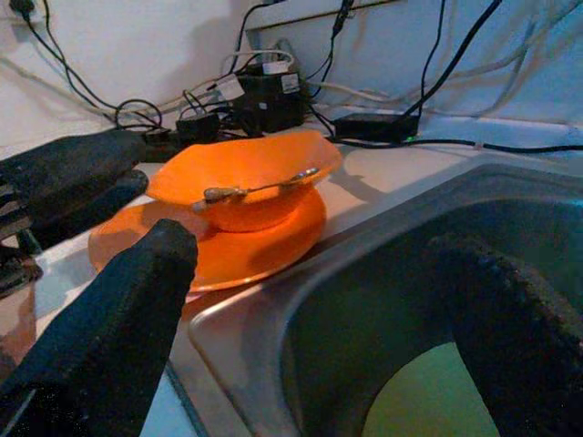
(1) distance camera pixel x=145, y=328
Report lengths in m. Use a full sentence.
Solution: Seen from the camera, pixel x=145, y=328 lies at a depth of 0.071m.
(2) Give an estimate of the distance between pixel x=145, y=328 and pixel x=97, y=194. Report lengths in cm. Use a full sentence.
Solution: Pixel x=145, y=328 and pixel x=97, y=194 are 12.1cm apart.
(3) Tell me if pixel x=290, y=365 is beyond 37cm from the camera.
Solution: no
